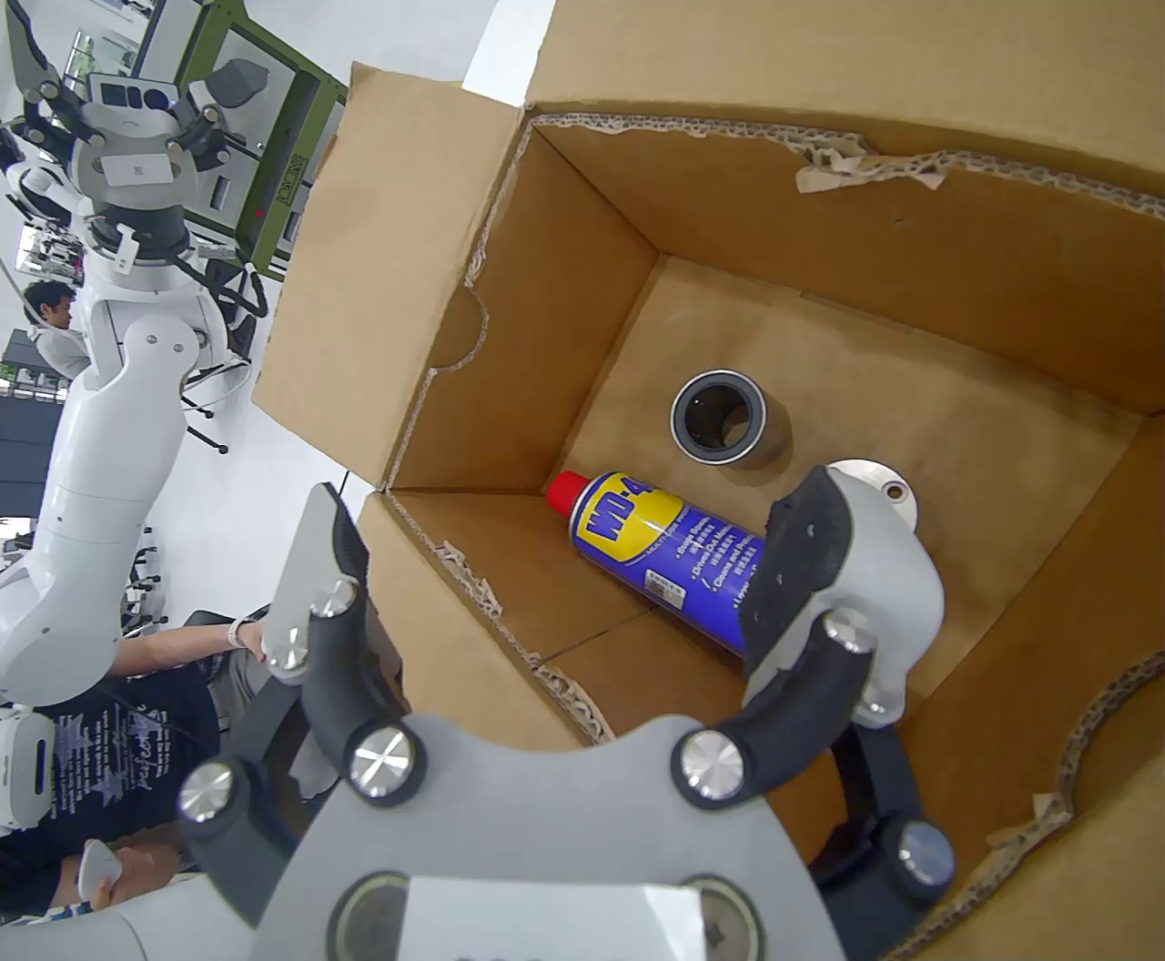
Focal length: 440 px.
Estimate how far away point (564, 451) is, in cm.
37.3
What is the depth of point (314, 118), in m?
1.270
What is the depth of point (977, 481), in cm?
21.2
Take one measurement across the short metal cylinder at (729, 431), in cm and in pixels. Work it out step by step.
Real span ≈ 5.0 cm
Edge pixels: (727, 465), (734, 371)
Apparent span = √((734 - 727)² + (465 - 371)²) = 94 px
